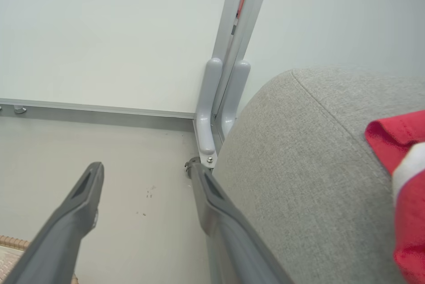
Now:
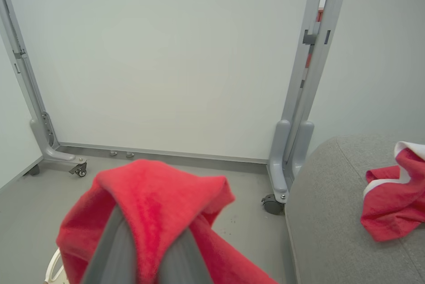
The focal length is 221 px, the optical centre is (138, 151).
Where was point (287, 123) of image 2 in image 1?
[219, 62]
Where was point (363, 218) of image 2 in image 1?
[404, 248]
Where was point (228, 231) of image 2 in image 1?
[142, 210]
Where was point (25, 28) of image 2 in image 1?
out of view
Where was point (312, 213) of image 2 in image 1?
[255, 197]
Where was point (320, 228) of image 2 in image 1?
[271, 230]
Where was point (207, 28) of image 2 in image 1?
out of view
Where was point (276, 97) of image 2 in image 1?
[207, 23]
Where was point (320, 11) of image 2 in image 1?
out of view
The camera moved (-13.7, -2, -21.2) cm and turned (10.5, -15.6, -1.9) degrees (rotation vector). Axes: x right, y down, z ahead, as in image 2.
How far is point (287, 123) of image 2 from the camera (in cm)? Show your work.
Same point in image 1: (219, 62)
Lens distortion: small
Without the rotation = (219, 62) rotated by (-10.5, 15.6, 1.9) degrees = (292, 101)
Disparity in y = 101 - 123 = -22 px
Pixels from centre = 101 - 151 = -50 px
Depth = (focal length * move down - pixels from centre * move ahead) / disparity = (221 * (-2) - (-50) * (-21.2)) / (-22) = (-442 - 1060) / (-22) = -1502 / (-22) = 68.3 cm
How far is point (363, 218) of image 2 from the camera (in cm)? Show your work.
Same point in image 1: (404, 248)
Lens distortion: too large to triangulate
Estimated depth ~ 26.0 cm
